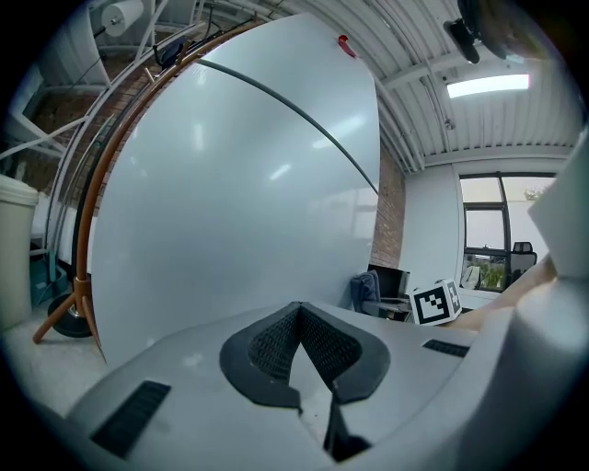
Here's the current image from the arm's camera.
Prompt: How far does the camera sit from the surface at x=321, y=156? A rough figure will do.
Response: 9 in

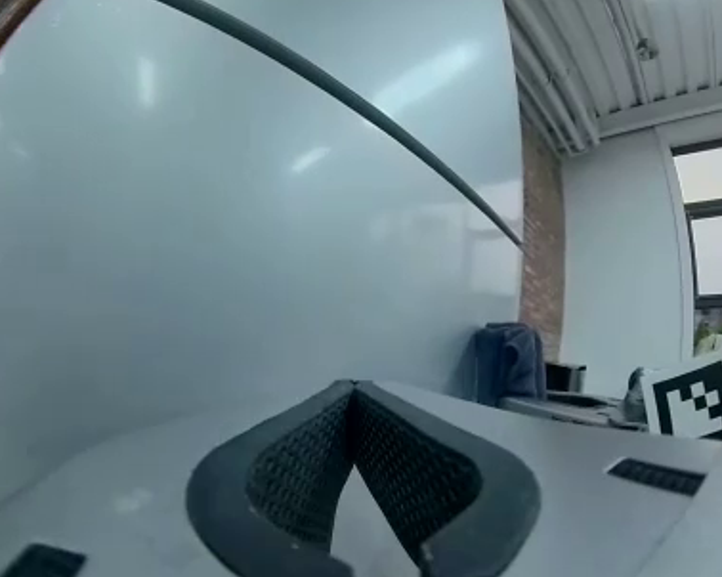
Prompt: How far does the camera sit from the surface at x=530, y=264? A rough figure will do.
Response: 74 in

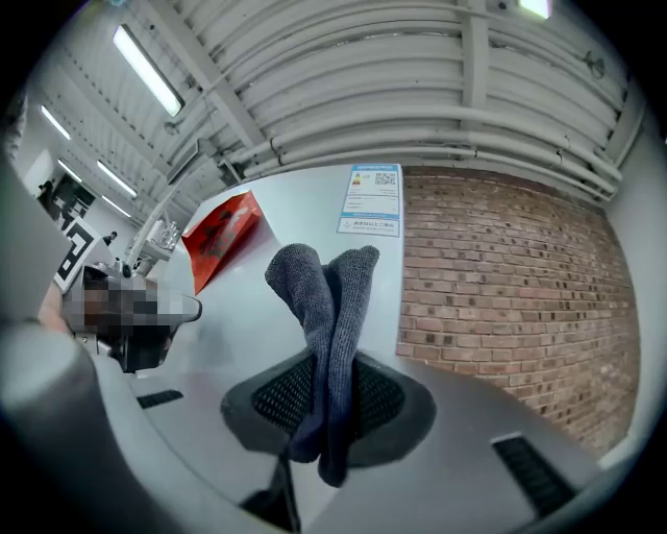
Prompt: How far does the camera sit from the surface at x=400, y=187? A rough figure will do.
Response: 7 in

